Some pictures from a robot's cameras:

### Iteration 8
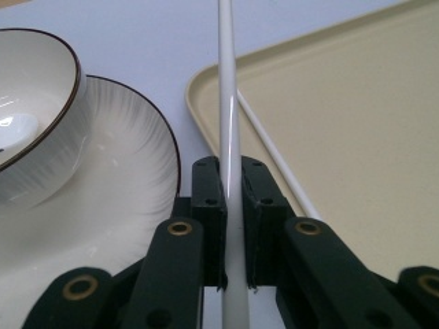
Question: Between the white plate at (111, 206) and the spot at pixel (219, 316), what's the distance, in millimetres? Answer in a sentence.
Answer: The segment joining the white plate at (111, 206) and the spot at pixel (219, 316) has a length of 86 mm.

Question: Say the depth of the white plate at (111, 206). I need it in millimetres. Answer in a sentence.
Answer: The distance from the camera to the white plate at (111, 206) is 175 mm.

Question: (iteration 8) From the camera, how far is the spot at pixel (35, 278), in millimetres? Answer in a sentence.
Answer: The camera's distance to the spot at pixel (35, 278) comes out to 151 mm.


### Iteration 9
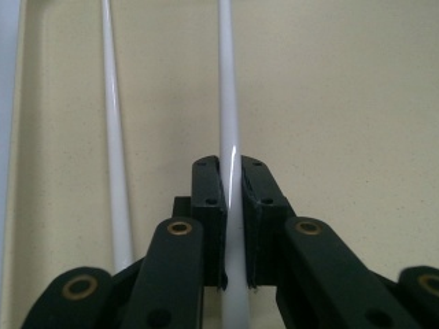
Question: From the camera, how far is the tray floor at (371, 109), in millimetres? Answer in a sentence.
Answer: The camera is separated from the tray floor at (371, 109) by 150 mm.

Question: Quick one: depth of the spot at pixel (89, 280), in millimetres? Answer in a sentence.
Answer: The distance between the lens and the spot at pixel (89, 280) is 52 mm.

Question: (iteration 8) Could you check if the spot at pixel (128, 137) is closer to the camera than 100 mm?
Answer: nope

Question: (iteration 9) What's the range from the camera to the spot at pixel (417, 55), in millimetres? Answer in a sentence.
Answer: The image puts the spot at pixel (417, 55) at a depth of 178 mm.

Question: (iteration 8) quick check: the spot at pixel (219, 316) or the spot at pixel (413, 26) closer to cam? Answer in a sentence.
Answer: Depth-wise, of the spot at pixel (219, 316) and the spot at pixel (413, 26), the nearer is the spot at pixel (219, 316).

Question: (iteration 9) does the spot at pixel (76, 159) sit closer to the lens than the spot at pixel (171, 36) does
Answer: yep

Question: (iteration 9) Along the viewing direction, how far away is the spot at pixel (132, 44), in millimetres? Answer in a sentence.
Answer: The range from the camera to the spot at pixel (132, 44) is 151 mm.

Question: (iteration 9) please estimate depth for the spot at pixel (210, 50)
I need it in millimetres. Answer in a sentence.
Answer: In camera coordinates, the spot at pixel (210, 50) has a depth of 156 mm.

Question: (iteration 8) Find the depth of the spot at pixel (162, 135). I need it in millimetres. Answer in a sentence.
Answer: The spot at pixel (162, 135) has a depth from the camera of 181 mm.

